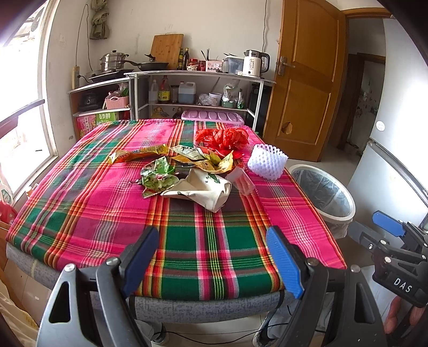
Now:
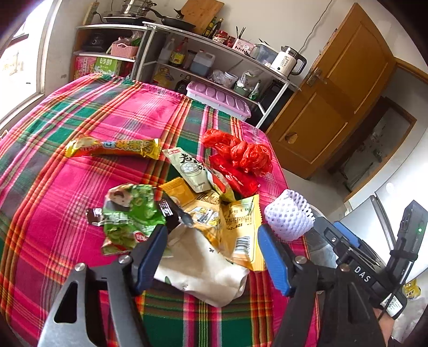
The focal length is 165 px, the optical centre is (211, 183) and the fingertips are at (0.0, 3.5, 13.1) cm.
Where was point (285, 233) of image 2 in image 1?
[267, 172]
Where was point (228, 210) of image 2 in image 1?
[218, 167]
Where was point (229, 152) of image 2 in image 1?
[213, 139]
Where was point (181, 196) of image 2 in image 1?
[183, 160]
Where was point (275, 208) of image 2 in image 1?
[252, 158]
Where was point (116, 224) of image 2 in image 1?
[147, 175]
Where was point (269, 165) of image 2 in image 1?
[246, 138]
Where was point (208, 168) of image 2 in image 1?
[199, 148]
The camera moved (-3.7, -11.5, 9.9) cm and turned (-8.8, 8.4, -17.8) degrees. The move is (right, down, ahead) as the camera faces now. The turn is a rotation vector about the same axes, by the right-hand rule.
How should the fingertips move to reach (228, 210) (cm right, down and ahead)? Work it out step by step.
In image 1: (218, 167)
Lens distortion: small
With the camera's turn undone = (218, 167) rotated by (8.8, -8.4, 17.8) degrees = (203, 140)
Parallax in y = 140 - 210 = -70 px
Pixels from centre = 140 - 183 = -43 px
Depth = (focal length × move down - pixels from centre × move ahead) / parallax = (165 × (-11.5) - (-43) × 9.9) / (-70) = (-1897.5 - (-425.7)) / (-70) = -1471.8 / (-70) = 21.0 cm
Right of the camera = (x - centre x) × depth / focal length = (228 - 211) × 21.0 / 165 = 2.2 cm
Down from the camera = (y - centre y) × depth / focal length = (210 - 183) × 21.0 / 165 = 3.4 cm
From the fingertips = (right, down, depth) - fingertips = (2.2, 3.4, 21.0) - (0.0, 3.5, 13.1) = (2.2, -0.1, 7.9) cm
Between the fingers? no
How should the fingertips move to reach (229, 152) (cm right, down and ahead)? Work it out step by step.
In image 1: (213, 139)
Lens distortion: small
With the camera's turn undone = (213, 139) rotated by (8.8, -8.4, 17.8) degrees = (207, 110)
Parallax in y = 110 - 152 = -42 px
Pixels from centre = 110 - 183 = -73 px
Depth = (focal length × move down - pixels from centre × move ahead) / parallax = (165 × (-11.5) - (-73) × 9.9) / (-42) = (-1897.5 - (-722.7)) / (-42) = -1174.8 / (-42) = 28.0 cm
Right of the camera ≈ 3.0 cm
Down from the camera ≈ -5.5 cm
From the fingertips = (right, down, depth) - fingertips = (3.0, -5.5, 28.0) - (0.0, 3.5, 13.1) = (3.0, -9.0, 14.9) cm
Between the fingers? no
